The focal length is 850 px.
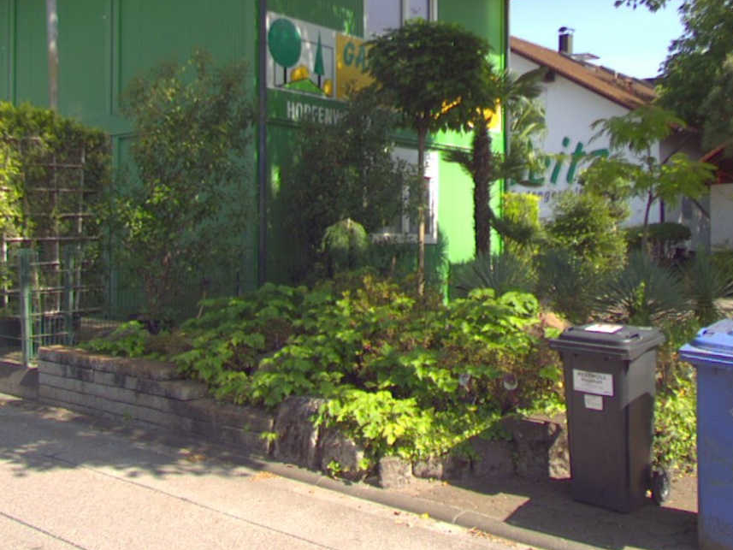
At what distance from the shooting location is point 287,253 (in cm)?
1067

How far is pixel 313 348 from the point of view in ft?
23.5

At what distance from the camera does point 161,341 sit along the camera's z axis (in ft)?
23.8

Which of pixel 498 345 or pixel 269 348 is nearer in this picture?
pixel 498 345

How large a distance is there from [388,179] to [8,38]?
798 cm

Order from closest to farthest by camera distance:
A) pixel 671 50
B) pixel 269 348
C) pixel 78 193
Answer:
pixel 269 348
pixel 78 193
pixel 671 50

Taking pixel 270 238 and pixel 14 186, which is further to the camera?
pixel 270 238

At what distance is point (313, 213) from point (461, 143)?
4.45 metres

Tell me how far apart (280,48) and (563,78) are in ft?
72.5

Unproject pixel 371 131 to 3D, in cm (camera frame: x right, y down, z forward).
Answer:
(5, -168, 1019)

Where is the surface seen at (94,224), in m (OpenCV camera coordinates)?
(-2.89, -0.52, 8.91)

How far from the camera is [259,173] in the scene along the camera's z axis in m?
10.1

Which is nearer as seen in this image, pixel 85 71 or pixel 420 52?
pixel 420 52

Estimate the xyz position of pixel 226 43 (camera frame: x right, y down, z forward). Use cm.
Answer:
(-176, -282, 1047)

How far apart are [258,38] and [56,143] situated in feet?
9.41

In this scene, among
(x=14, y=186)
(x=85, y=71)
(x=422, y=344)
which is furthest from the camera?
(x=85, y=71)

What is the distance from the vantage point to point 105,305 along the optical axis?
9066 mm

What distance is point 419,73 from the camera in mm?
10364

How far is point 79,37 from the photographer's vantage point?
40.9 ft

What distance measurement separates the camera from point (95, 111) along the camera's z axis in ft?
40.4

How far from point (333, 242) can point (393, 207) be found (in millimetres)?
904

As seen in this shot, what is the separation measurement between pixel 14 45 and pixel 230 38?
5409 millimetres

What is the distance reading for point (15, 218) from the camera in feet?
27.1
